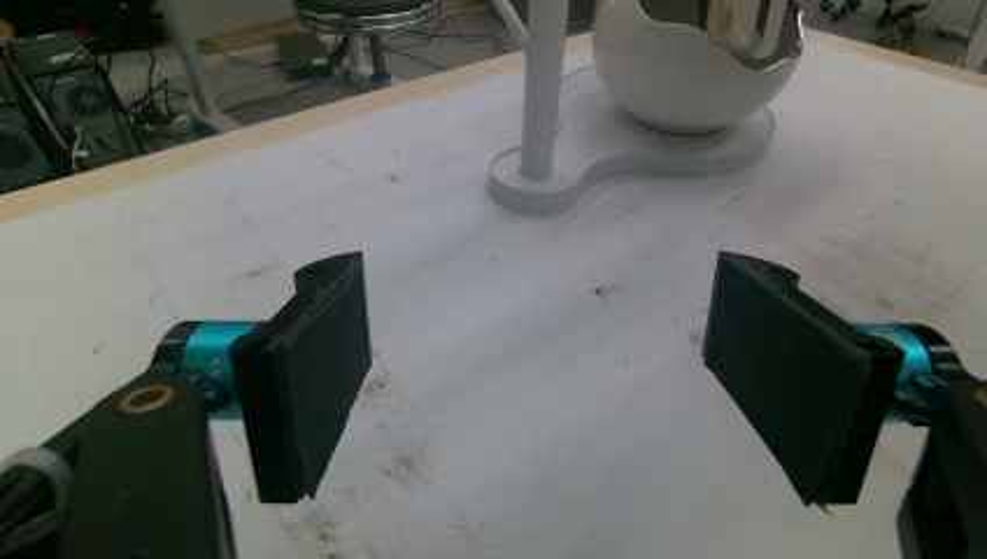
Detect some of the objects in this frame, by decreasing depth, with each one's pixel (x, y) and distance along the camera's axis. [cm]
black box: [303, 57]; 198.1 cm
white stand: [206, 110]; 156.5 cm
black computer tower: [70, 85]; 121.4 cm
black computer tower: [31, 154]; 108.5 cm
white stand: [573, 136]; 34.8 cm
white ceramic bowl: [671, 78]; 30.4 cm

